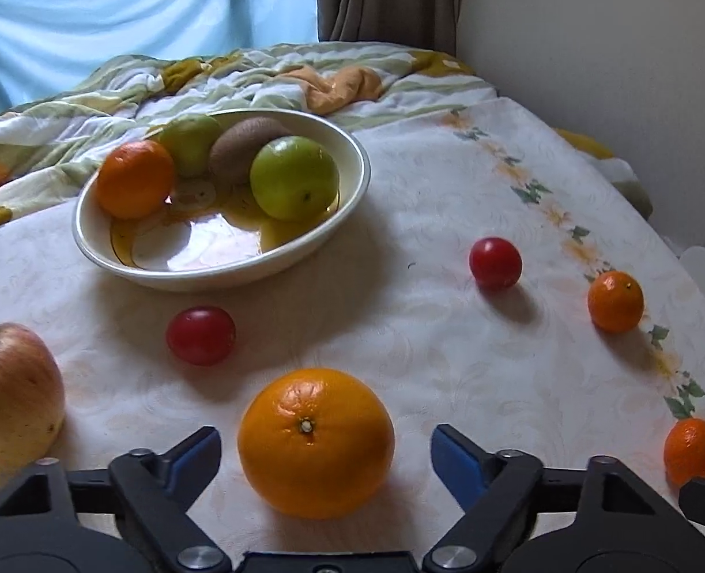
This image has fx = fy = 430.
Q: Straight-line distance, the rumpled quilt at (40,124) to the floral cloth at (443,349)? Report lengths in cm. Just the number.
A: 90.7
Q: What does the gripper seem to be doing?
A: It seems to be lining up to grasp the orange fruit between its fingers.
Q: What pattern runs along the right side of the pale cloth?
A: It has a trail of orange-yellow flowers with green leaves.
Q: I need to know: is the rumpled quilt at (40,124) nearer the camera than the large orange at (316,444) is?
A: No.
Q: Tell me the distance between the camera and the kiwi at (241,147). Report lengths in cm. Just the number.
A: 26.6
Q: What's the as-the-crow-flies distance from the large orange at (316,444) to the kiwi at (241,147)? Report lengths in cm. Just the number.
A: 20.7
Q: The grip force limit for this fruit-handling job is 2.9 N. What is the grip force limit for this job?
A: 2.9 N
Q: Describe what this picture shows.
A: A gripper reaches over a pale floral cloth with various fruits scattered on it and a white bowl holding more fruit behind them.
